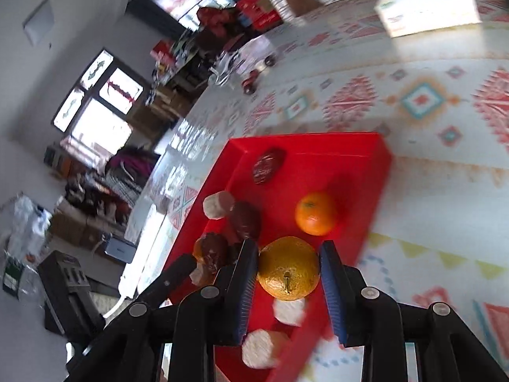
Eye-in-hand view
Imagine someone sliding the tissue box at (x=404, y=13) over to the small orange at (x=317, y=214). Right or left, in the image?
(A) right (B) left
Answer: (B)
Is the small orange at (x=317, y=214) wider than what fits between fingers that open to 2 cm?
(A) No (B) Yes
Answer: (B)
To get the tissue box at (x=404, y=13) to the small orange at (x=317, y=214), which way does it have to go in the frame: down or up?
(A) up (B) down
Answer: (B)
